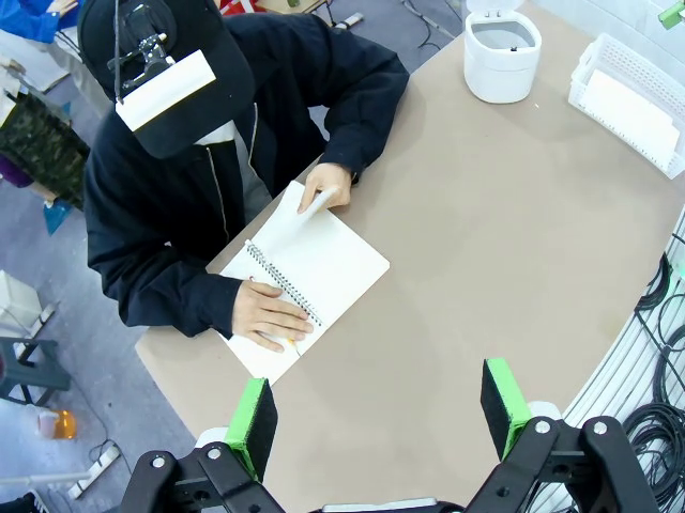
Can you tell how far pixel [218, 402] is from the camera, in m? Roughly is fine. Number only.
0.59
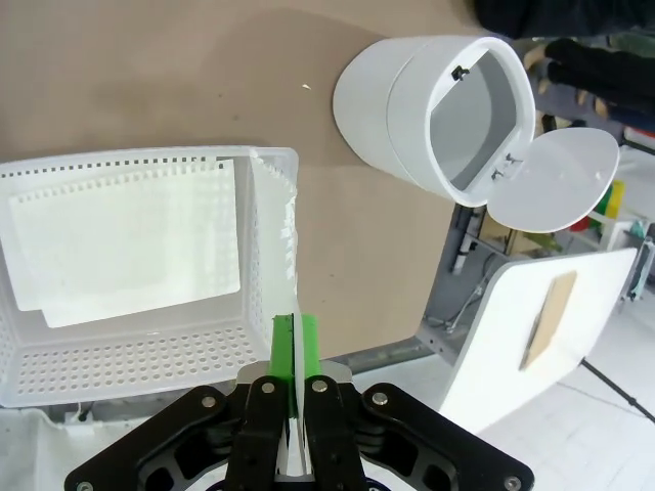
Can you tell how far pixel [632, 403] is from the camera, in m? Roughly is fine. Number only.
1.13
